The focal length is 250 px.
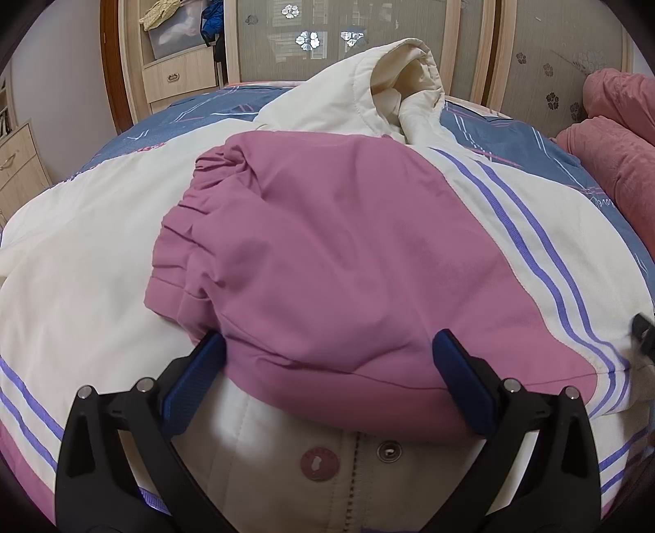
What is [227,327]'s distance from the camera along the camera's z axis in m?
0.09

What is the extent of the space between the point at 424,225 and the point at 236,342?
3.99 inches

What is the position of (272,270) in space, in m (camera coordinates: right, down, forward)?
(-0.021, 0.003, 0.095)

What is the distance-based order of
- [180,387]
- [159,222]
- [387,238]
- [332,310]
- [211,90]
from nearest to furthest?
1. [180,387]
2. [332,310]
3. [387,238]
4. [159,222]
5. [211,90]

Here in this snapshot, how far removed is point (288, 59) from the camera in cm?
67.9

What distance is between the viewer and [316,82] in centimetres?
21.4

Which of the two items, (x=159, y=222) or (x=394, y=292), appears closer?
(x=394, y=292)

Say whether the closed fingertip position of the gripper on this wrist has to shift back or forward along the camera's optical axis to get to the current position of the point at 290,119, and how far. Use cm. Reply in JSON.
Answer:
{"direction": "forward", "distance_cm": 7.7}

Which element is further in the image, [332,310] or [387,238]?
[387,238]

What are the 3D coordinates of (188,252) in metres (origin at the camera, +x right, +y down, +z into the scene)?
(-0.065, -0.004, 0.105)

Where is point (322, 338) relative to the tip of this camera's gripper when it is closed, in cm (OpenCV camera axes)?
(-0.2, -0.8, -4.5)

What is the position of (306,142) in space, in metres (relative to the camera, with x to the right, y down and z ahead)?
(-0.013, -0.068, 0.134)

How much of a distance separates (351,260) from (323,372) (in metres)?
0.05

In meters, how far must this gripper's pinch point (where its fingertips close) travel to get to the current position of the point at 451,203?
0.10

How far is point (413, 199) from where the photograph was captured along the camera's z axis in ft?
0.41

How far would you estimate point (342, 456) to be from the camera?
7.5cm

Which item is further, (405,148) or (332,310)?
(405,148)

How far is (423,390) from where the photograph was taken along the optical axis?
0.08 m

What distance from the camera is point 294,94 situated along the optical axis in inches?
8.53

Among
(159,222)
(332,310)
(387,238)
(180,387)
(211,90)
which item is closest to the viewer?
(180,387)

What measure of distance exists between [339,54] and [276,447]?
97.2 cm

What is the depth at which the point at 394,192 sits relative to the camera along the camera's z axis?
0.12 m

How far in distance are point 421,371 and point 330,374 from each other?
1.43 inches

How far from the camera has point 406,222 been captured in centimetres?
11.8

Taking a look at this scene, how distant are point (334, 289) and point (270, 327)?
0.091 ft

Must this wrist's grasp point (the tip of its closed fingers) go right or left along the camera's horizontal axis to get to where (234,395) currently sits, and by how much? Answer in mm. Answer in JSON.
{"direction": "left", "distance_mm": 37}

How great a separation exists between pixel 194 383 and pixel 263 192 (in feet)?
0.30
